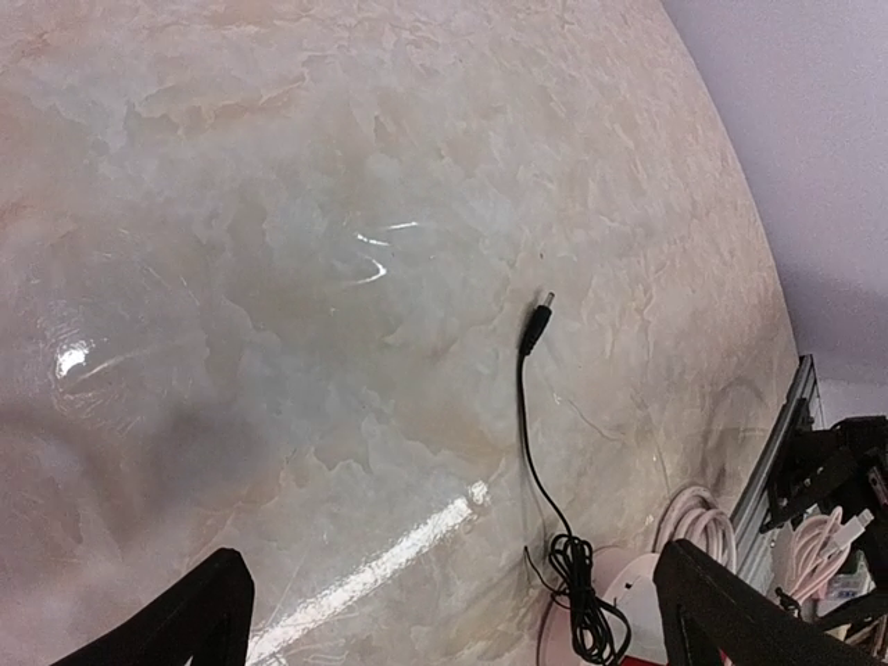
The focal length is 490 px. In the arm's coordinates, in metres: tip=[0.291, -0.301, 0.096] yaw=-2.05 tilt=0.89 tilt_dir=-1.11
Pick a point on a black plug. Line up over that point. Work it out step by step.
Black plug: pixel (537, 322)
Spot straight below the gripper: (309, 521)
Offset right in the picture: about 0.114 m
Offset up in the picture: about 0.087 m
Picture right, in the arm's axes = (cos(yaw), sin(yaw)) = (cos(-2.05), sin(-2.05)) = (-0.461, -0.887)
Picture up, in the arm's axes = (-sin(yaw), cos(yaw)) = (0.887, -0.461)
Move = offset right * picture right + offset up * picture up = 0.114 * (-0.461, -0.887) + 0.087 * (0.887, -0.461) = (0.025, -0.141) m
New position = tip + move = (0.291, -0.301) + (0.025, -0.141) = (0.316, -0.442) m
Distance to move = sqrt(0.025^2 + (-0.141)^2) = 0.143 m
Lined up before the move (within 0.02 m)? 0.143 >= 0.02, so no
